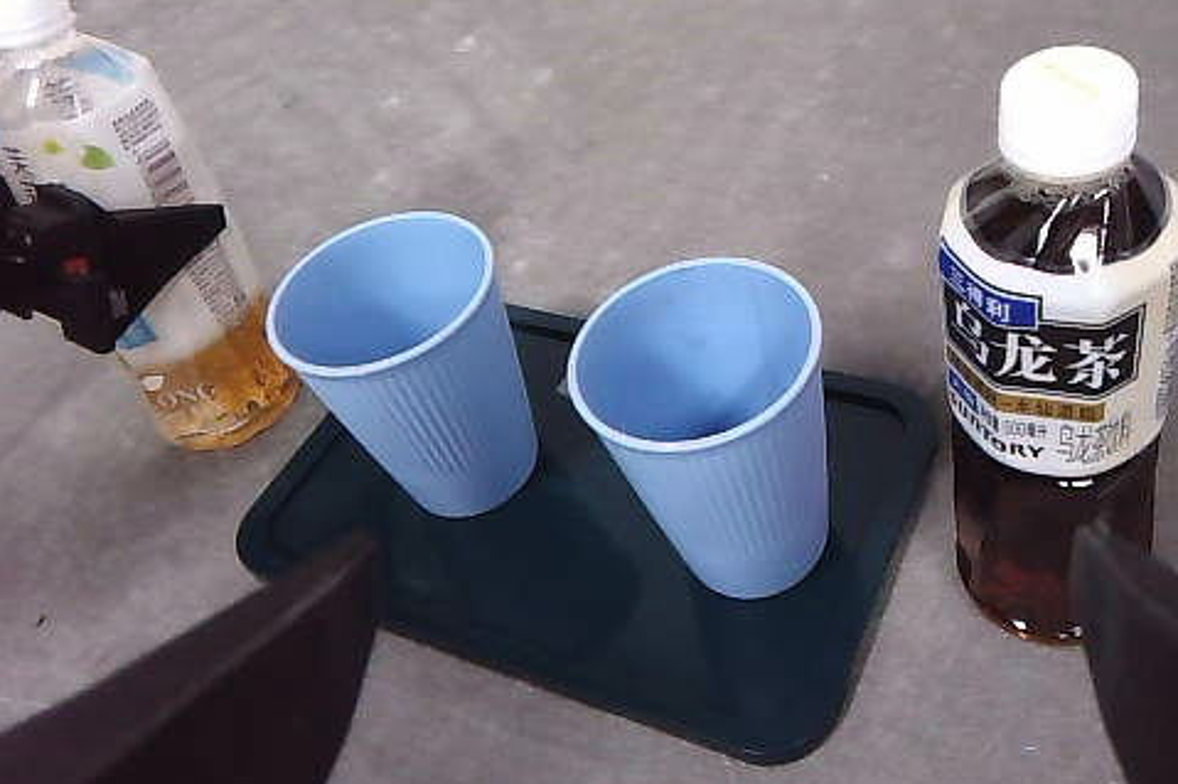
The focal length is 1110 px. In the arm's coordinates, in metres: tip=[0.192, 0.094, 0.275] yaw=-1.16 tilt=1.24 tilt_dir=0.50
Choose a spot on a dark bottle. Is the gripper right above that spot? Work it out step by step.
Dark bottle: at (1056, 355)
Where the gripper would land: below the picture
Offset right in the picture ≈ 0.058 m
Offset up in the picture ≈ 0.125 m
Picture right, in the arm's axes = (cos(yaw), sin(yaw)) = (cos(-1.16), sin(-1.16)) = (0.399, -0.917)
Picture up, in the arm's axes = (-sin(yaw), cos(yaw)) = (0.917, 0.399)
Move = offset right × picture right + offset up × picture up = 0.058 × (0.399, -0.917) + 0.125 × (0.917, 0.399) = (0.138, -0.003) m
New position = tip + move = (0.192, 0.094) + (0.138, -0.003) = (0.330, 0.091) m
Length of the move = √(0.138² + (-0.003)²) = 0.138 m
Lined up (within 0.02 m)? 0.138 ≥ 0.02, so no
